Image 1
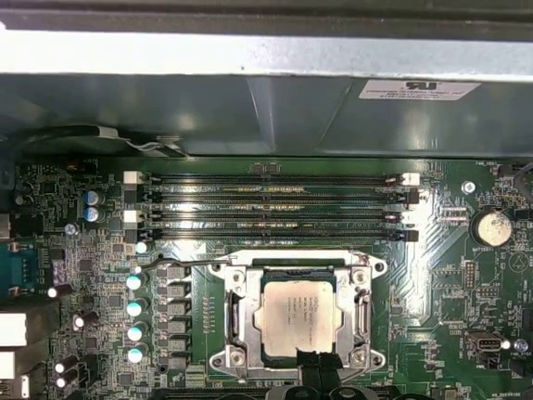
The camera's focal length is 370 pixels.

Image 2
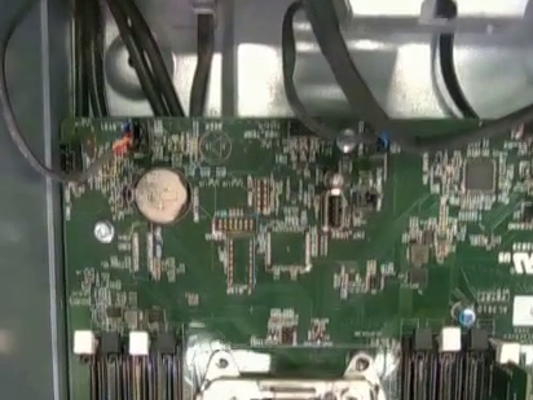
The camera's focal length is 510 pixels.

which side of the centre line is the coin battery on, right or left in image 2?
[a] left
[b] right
[a] left
